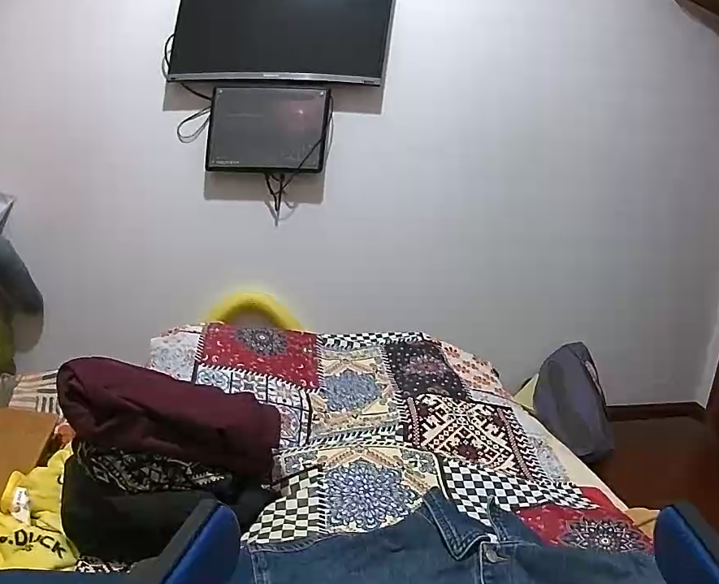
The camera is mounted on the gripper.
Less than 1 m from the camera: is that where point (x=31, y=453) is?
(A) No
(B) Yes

(B) Yes

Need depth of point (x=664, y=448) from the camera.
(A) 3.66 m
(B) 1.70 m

(B) 1.70 m

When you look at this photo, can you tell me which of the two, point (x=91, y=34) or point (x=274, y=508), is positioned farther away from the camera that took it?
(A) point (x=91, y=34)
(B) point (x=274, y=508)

(A) point (x=91, y=34)

